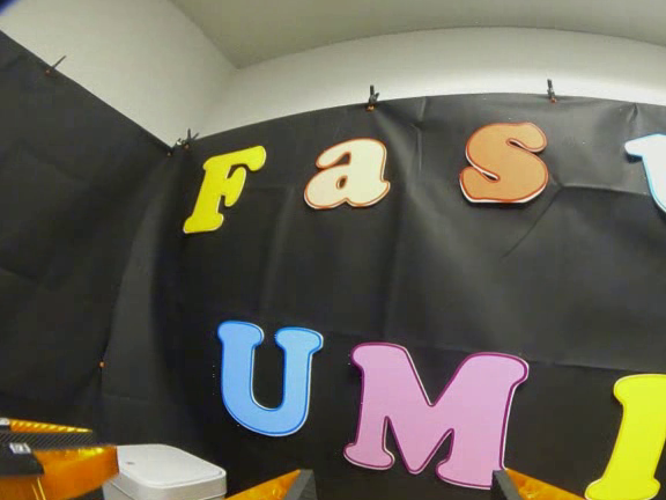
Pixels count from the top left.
How far off is the surface at 281,226 from the surface at 579,112, in cm? Use a full sentence.
=> From the surface at 579,112 to the surface at 281,226 it is 80 centimetres.
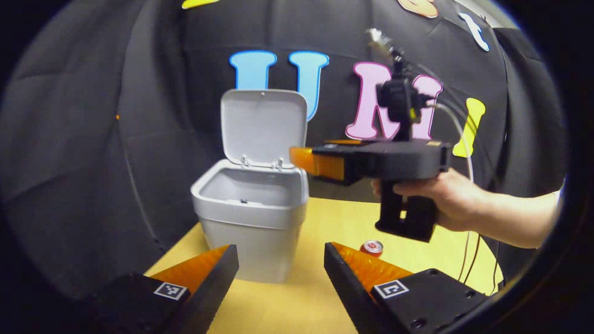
How far off is the surface at 203,241 from the surface at 194,45, in cm? Use a full sentence.
=> From the surface at 194,45 to the surface at 203,241 it is 78 centimetres.
